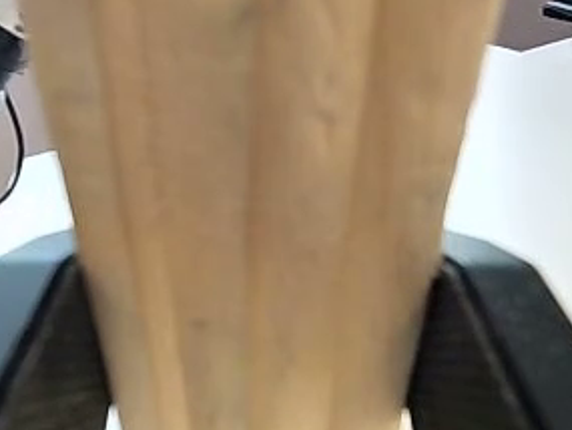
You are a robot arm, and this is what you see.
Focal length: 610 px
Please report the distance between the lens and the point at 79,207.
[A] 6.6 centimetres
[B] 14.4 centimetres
[A]
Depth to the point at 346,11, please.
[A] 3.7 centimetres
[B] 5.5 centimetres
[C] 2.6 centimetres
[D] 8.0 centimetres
[B]
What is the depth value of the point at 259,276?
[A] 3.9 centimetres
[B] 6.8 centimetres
[B]
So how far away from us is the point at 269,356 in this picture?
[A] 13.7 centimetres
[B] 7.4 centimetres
[B]
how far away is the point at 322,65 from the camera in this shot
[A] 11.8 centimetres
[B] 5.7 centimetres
[B]
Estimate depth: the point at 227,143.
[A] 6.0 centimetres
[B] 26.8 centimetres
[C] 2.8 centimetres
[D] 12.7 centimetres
[A]
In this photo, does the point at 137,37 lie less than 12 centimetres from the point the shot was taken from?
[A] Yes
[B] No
[A]
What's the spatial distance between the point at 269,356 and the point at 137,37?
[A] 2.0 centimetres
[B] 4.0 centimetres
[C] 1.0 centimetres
[B]
